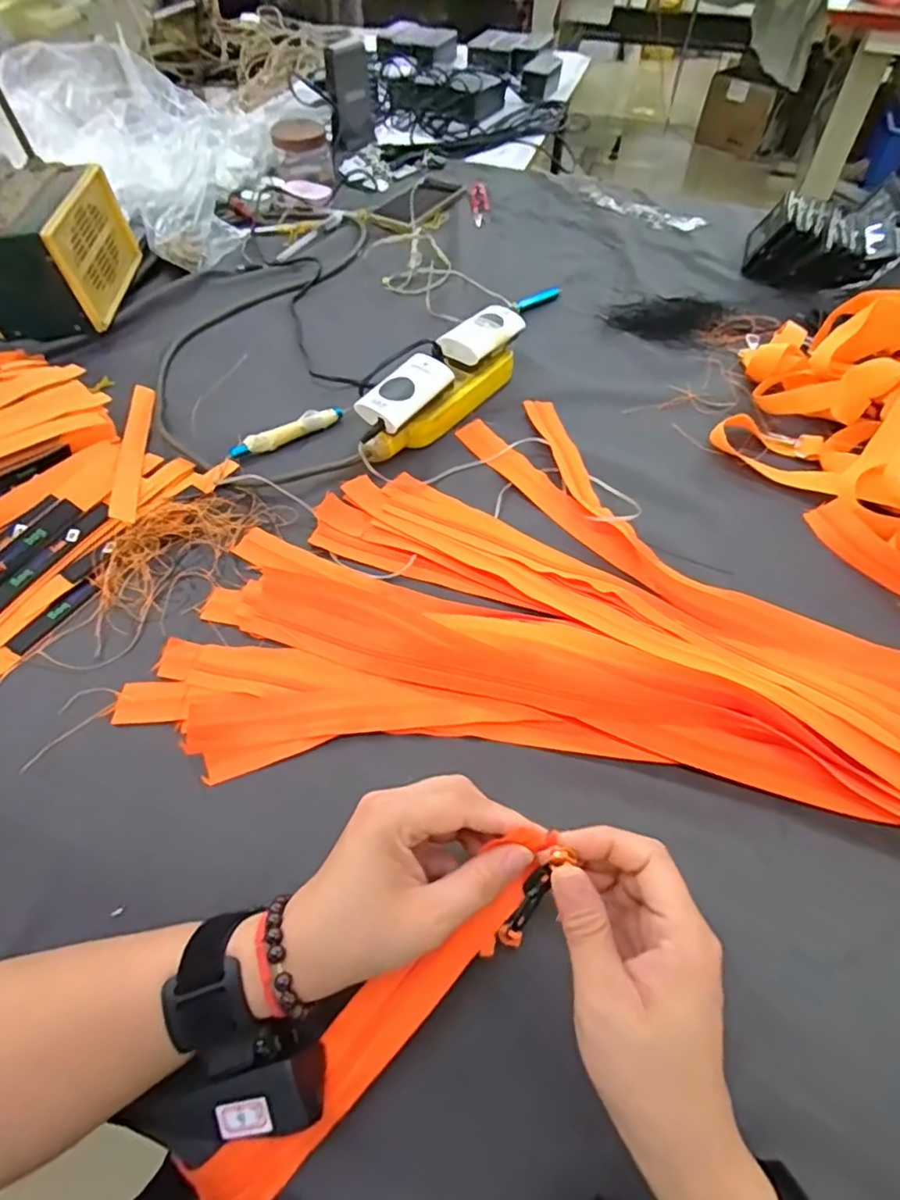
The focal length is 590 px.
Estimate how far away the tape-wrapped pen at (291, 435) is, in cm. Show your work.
Opposite edges: (228, 457), (341, 410)
Actual size parallel to the image plane ≈ 12.7 cm
Size in the image = √((341 - 228)² + (457 - 410)²) = 122 px
Depth = focal length · actual size / size in the image = 590 · 12.7 / 122 = 61.4 cm
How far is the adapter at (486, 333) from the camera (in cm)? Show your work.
Opposite edges: (445, 359), (517, 312)
Actual size parallel to the image plane ≈ 9.3 cm
Size in the image = √((517 - 445)² + (359 - 312)²) = 86 px
Depth = focal length · actual size / size in the image = 590 · 9.3 / 86 = 63.8 cm
